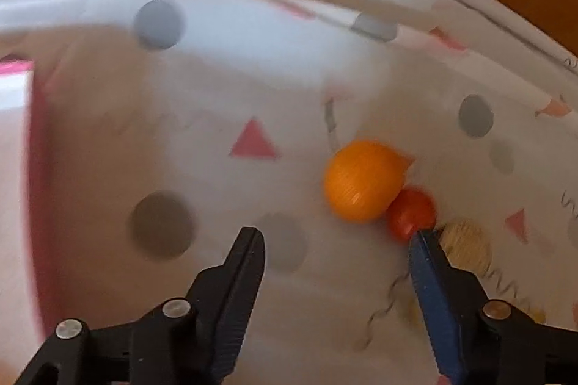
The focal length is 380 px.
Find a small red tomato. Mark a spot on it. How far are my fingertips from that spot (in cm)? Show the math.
Where the fingertips would meet: at (336, 235), depth ≈ 13.1 cm
Small red tomato: at (412, 213), depth ≈ 18.6 cm
Ahead = object depth − fingertip depth = 18.6 − 13.1 = 5.5 cm
Right of the fingertips ≈ 3.9 cm
Down from the fingertips ≈ 0.4 cm
Straight-line distance = √(ahead² + right² + down²) = √(5.5² + 3.9² + 0.4²) = 6.8 cm
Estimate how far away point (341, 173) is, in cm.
17.7
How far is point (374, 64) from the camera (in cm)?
24.1
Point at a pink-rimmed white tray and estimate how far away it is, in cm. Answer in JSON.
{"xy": [34, 177], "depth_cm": 12.2}
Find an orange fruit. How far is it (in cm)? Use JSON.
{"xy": [362, 182], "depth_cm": 17.4}
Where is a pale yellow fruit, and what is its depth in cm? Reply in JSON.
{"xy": [465, 244], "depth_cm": 18.5}
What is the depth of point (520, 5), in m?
0.34
